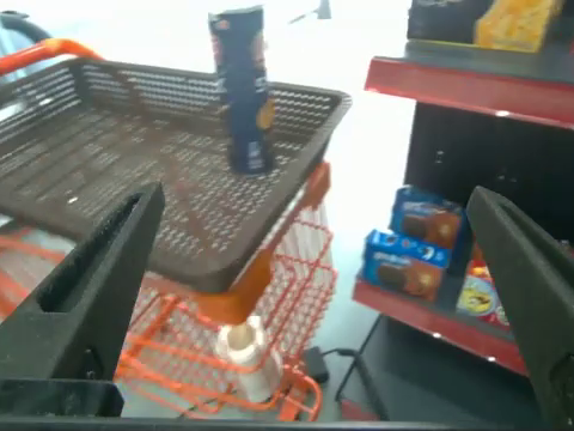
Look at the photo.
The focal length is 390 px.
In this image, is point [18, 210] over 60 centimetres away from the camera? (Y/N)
N
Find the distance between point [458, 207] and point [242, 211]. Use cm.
My estimate is 45.5 centimetres.
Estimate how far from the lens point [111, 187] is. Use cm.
I'd say 54.2 centimetres.
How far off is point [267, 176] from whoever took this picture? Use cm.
Point [267, 176] sits about 52.4 centimetres away.
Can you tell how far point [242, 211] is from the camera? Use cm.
The depth is 48.7 centimetres.
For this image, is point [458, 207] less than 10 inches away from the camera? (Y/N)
N
